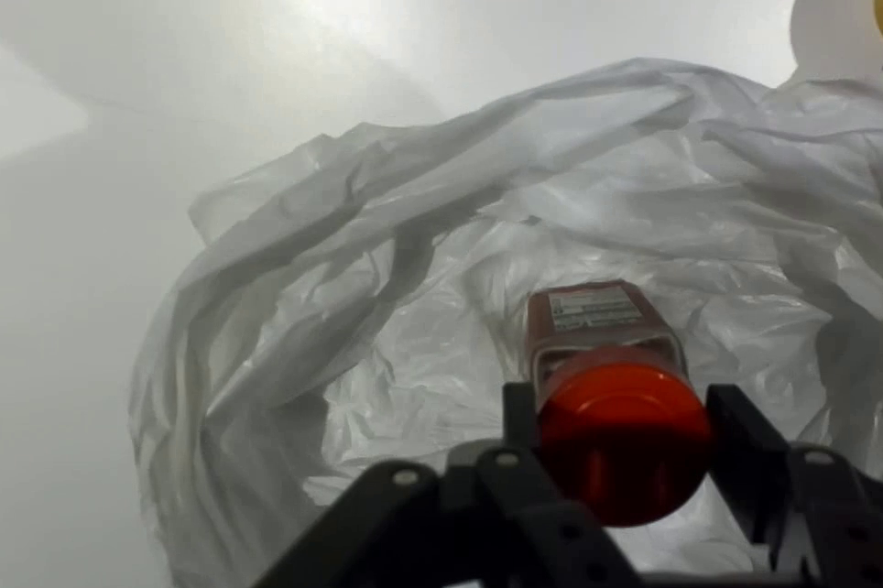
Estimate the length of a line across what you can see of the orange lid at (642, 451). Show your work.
Physical size ~ 4.3 cm
Edge pixels: (552, 378), (693, 493)
Size in the image = sqrt((693 - 552)**2 + (493 - 378)**2) = 182 px
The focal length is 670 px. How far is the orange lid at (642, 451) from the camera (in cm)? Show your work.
Depth = focal length * physical size / size in the image = 670 * 4.3 / 182 = 15.8 cm
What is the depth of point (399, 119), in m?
0.243
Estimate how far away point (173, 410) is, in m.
0.274
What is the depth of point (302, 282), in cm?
26.1
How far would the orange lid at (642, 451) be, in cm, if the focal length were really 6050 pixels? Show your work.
Depth = focal length * physical size / size in the image = 6050 * 4.3 / 182 = 142.9 cm
